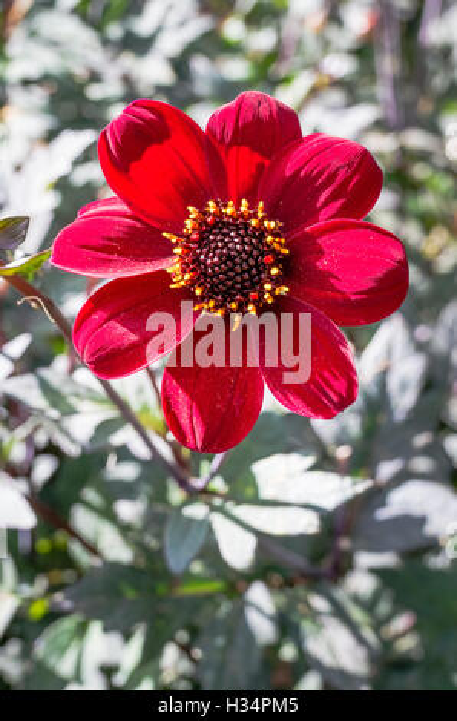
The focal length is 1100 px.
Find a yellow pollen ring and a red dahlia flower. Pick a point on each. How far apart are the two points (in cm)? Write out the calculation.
Yellow pollen ring: pixel (209, 269), depth ≈ 24.5 cm
Red dahlia flower: pixel (230, 255), depth ≈ 24.9 cm
Offset across the image ≈ 0.6 cm
Depth offset = 24.9 - 24.5 = 0.4 cm
Distance = sqrt(offset across the image^2 + depth offset^2) = sqrt(0.6^2 + 0.4^2) = 0.7 cm
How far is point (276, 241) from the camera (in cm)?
24.2
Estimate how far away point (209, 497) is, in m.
0.271
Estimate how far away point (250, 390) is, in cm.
23.7
